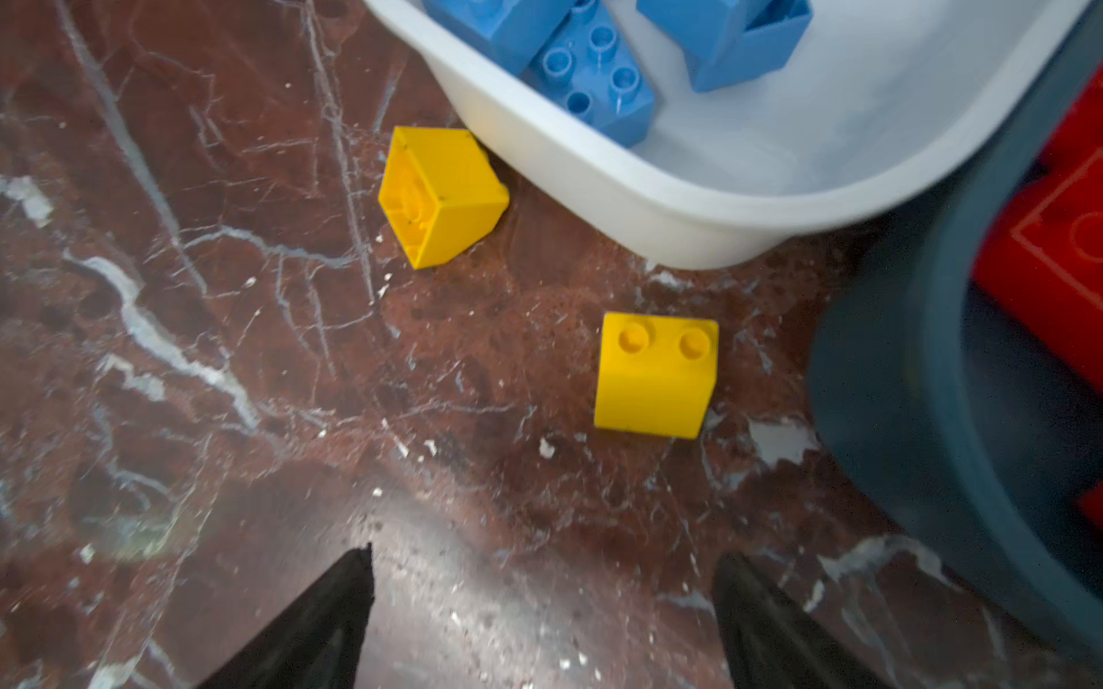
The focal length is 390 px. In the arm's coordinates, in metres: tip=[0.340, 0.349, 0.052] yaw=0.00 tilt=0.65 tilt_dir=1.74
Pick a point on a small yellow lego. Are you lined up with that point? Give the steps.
Small yellow lego: pixel (442, 192)
Where the gripper would land if lowered straight down: (554, 526)
Offset right in the picture ≈ -0.033 m
Offset up in the picture ≈ 0.100 m
Picture right, in the arm's axes = (cos(yaw), sin(yaw)) = (cos(0.00), sin(0.00)) = (1.000, 0.000)
Picture up, in the arm's axes = (-sin(yaw), cos(yaw)) = (0.000, 1.000)
Move = offset right × picture right + offset up × picture up = -0.033 × (1.000, 0.000) + 0.100 × (0.000, 1.000) = (-0.033, 0.100) m
Goal = tip + move = (0.340, 0.349) + (-0.033, 0.100) = (0.307, 0.449) m
Length of the move = √((-0.033)² + 0.100²) = 0.105 m
Lined up (within 0.02 m)? 0.105 ≥ 0.02, so no
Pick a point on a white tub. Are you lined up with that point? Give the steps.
White tub: pixel (771, 159)
Where the gripper would land if lowered straight down: (554, 526)
Offset right in the picture ≈ 0.077 m
Offset up in the picture ≈ 0.117 m
Picture right, in the arm's axes = (cos(yaw), sin(yaw)) = (cos(0.00), sin(0.00)) = (1.000, 0.000)
Picture up, in the arm's axes = (-sin(yaw), cos(yaw)) = (0.000, 1.000)
Move = offset right × picture right + offset up × picture up = 0.077 × (1.000, 0.000) + 0.117 × (0.000, 1.000) = (0.077, 0.117) m
Goal = tip + move = (0.340, 0.349) + (0.077, 0.117) = (0.417, 0.466) m
Length of the move = √(0.077² + 0.117²) = 0.140 m
Lined up (within 0.02 m)? 0.140 ≥ 0.02, so no
